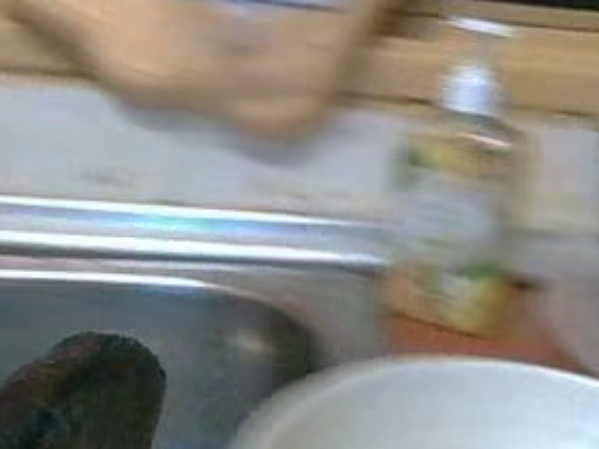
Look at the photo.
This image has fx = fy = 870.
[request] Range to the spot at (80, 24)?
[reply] 598mm
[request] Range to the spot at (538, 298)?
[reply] 583mm
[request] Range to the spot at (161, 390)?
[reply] 103mm
